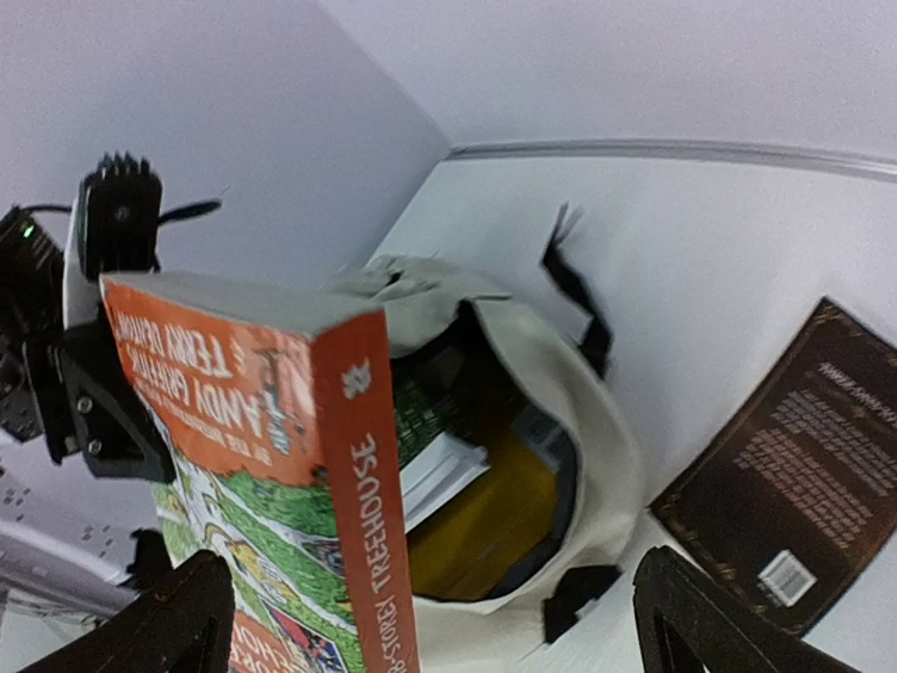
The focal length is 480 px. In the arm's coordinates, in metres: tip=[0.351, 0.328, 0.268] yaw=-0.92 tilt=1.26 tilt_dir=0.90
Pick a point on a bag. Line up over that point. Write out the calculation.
Bag: at (587, 407)
Where the gripper would land: (685, 620)
Gap right in the picture ≈ -0.022 m
Gap up in the picture ≈ 0.149 m
Picture right, in the arm's axes = (cos(yaw), sin(yaw)) = (cos(-0.92), sin(-0.92)) = (0.606, -0.796)
Picture up, in the arm's axes = (-sin(yaw), cos(yaw)) = (0.796, 0.606)
Move = gap right × picture right + gap up × picture up = -0.022 × (0.606, -0.796) + 0.149 × (0.796, 0.606) = (0.105, 0.108) m
Goal = tip + move = (0.351, 0.328) + (0.105, 0.108) = (0.456, 0.436) m
Distance to move = √(0.105² + 0.108²) = 0.151 m
Lined up before the move (within 0.02 m)? 0.151 ≥ 0.02, so no
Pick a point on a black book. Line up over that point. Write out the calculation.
Black book: at (793, 492)
Where the gripper would land: (685, 620)
Gap right in the picture ≈ 0.092 m
Gap up in the picture ≈ 0.060 m
Picture right, in the arm's axes = (cos(yaw), sin(yaw)) = (cos(-0.92), sin(-0.92)) = (0.606, -0.796)
Picture up, in the arm's axes = (-sin(yaw), cos(yaw)) = (0.796, 0.606)
Move = gap right × picture right + gap up × picture up = 0.092 × (0.606, -0.796) + 0.060 × (0.796, 0.606) = (0.104, -0.037) m
Goal = tip + move = (0.351, 0.328) + (0.104, -0.037) = (0.455, 0.291) m
Distance to move = √(0.104² + (-0.037)²) = 0.110 m
Lined up before the move (within 0.02 m)? 0.110 ≥ 0.02, so no
